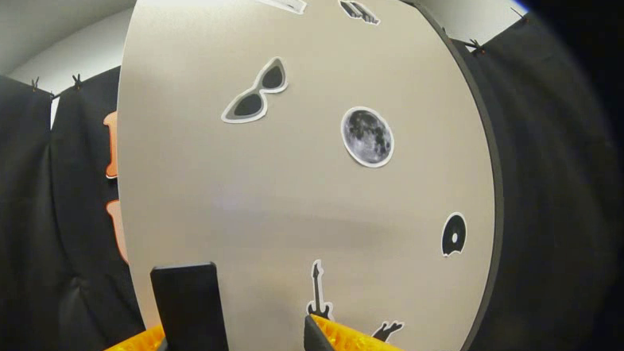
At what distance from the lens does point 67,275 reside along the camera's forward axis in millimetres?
548

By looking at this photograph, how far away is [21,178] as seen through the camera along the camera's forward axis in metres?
0.486

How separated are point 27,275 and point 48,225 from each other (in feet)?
0.779

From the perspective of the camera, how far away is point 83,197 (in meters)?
0.652

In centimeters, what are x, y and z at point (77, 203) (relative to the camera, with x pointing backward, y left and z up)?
(-64.2, 81.6, -8.2)

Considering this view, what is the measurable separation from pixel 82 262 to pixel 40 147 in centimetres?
58.2

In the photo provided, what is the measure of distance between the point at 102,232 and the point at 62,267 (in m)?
0.252

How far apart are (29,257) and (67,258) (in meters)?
0.164

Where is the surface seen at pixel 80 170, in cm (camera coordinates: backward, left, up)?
(-66.7, 81.3, 6.1)

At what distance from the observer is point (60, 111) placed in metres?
0.708

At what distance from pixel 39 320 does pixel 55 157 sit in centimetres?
74.4

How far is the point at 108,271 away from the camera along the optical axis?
0.623 meters

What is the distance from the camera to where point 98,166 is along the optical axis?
69.1 centimetres

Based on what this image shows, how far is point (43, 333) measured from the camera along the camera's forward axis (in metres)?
0.339

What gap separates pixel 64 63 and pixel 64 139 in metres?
0.662

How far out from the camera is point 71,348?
40.5 centimetres

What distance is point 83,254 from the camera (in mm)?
604

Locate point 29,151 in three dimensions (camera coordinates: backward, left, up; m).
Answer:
(-0.543, 1.029, 0.178)
